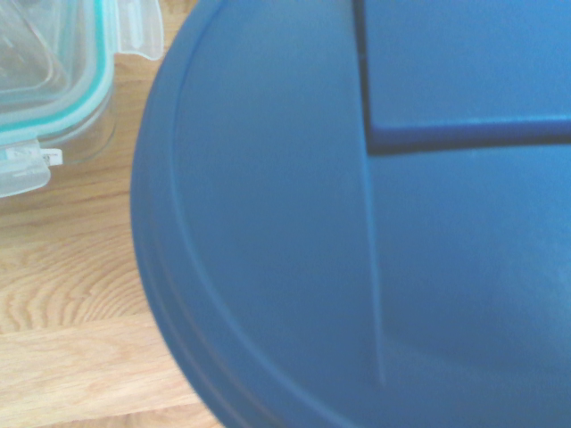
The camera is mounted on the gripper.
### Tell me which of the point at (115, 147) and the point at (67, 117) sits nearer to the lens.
the point at (67, 117)

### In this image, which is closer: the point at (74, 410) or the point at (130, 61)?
the point at (74, 410)

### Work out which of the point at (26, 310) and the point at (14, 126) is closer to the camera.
the point at (14, 126)

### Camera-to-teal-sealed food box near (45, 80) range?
~26.7 cm

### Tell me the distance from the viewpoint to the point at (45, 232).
~31.5 cm

